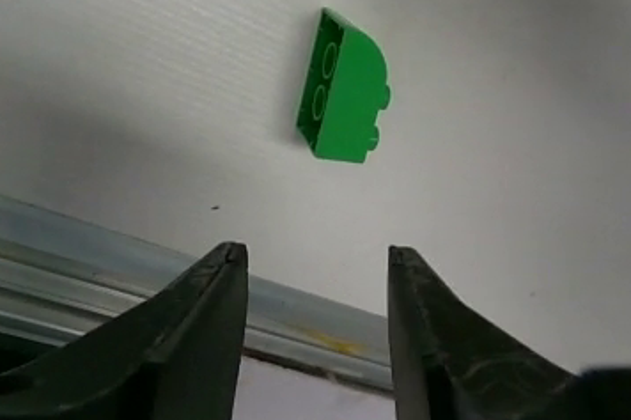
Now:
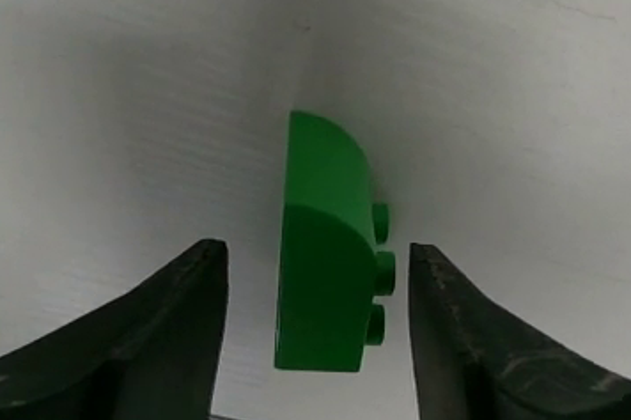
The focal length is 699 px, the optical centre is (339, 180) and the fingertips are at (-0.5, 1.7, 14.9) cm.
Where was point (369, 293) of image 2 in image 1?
[375, 108]
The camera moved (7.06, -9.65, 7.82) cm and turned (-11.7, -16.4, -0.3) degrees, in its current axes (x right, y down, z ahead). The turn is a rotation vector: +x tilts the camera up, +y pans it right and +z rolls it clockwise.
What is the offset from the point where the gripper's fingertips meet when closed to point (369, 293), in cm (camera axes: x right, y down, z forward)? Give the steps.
Same point in image 1: (375, 108)
Lens distortion: small
With the camera's turn undone = (375, 108) rotated by (11.7, 16.4, 0.3) degrees = (593, -51)
Disparity in y = -51 - 293 = -344 px
Pixels from centre = -51 - 180 = -231 px
Depth = (focal length * move down - pixels from centre * move ahead) / disparity = (699 * (-9.65) - (-231) * 7.82) / (-344) = (-6745.35 - (-1806.42)) / (-344) = -4938.93 / (-344) = 14.4 cm
Right of the camera = (x - centre x) * depth / focal length = (369 - 339) * 14.4 / 699 = 0.6 cm
Down from the camera = (y - centre y) * depth / focal length = (293 - 180) * 14.4 / 699 = 2.3 cm
From the fingertips = (right, down, depth) - fingertips = (0.6, 2.3, 14.4) - (-0.5, 1.7, 14.9) = (1.1, 0.6, -0.5) cm
Between the fingers? yes
